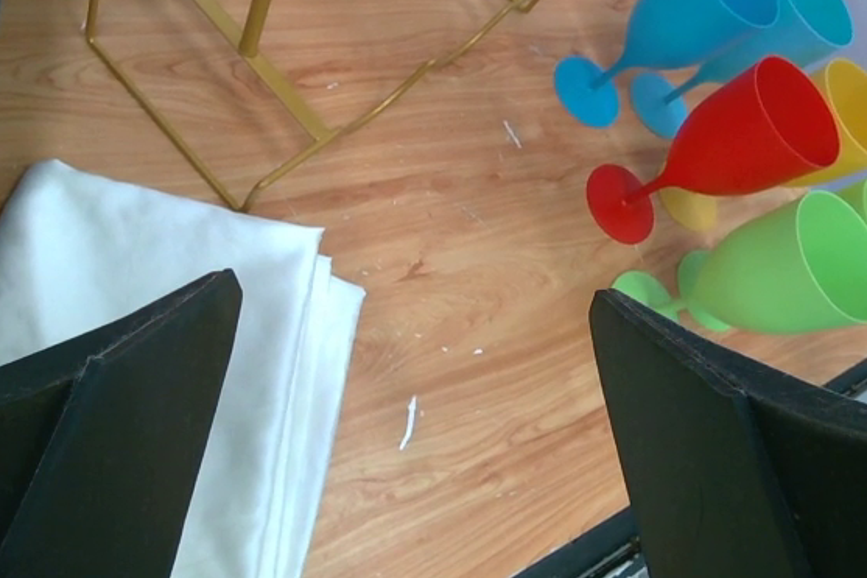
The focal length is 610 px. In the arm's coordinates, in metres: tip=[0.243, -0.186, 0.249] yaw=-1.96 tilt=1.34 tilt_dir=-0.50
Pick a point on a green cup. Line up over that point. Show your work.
Green cup: at (802, 268)
Going straight down, the gripper lands at: (251, 407)
Gap right in the image ≈ 0.274 m
Gap up in the image ≈ 0.080 m
Image right, in the arm's axes = (cos(yaw), sin(yaw)) = (cos(-1.96), sin(-1.96)) = (-0.379, -0.925)
Image up, in the arm's axes = (-sin(yaw), cos(yaw)) = (0.925, -0.379)
Move = gap right · image right + gap up · image up = 0.274 · (-0.379, -0.925) + 0.080 · (0.925, -0.379) = (-0.030, -0.284) m
New position = tip + move = (0.243, -0.186) + (-0.030, -0.284) = (0.213, -0.470) m
Length of the move = √((-0.030)² + (-0.284)²) = 0.286 m
Already lined up (within 0.02 m)? 0.286 ≥ 0.02, so no
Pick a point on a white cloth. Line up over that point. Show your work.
White cloth: at (86, 248)
Going straight down, the gripper lands at: (251, 407)
Gap right in the image ≈ -0.098 m
Gap up in the image ≈ 0.076 m
Image right, in the arm's axes = (cos(yaw), sin(yaw)) = (cos(-1.96), sin(-1.96)) = (-0.379, -0.925)
Image up, in the arm's axes = (-sin(yaw), cos(yaw)) = (0.925, -0.379)
Move = gap right · image right + gap up · image up = -0.098 · (-0.379, -0.925) + 0.076 · (0.925, -0.379) = (0.107, 0.062) m
New position = tip + move = (0.243, -0.186) + (0.107, 0.062) = (0.350, -0.124) m
Length of the move = √(0.107² + 0.062²) = 0.124 m
Already lined up (within 0.02 m)? 0.124 ≥ 0.02, so no
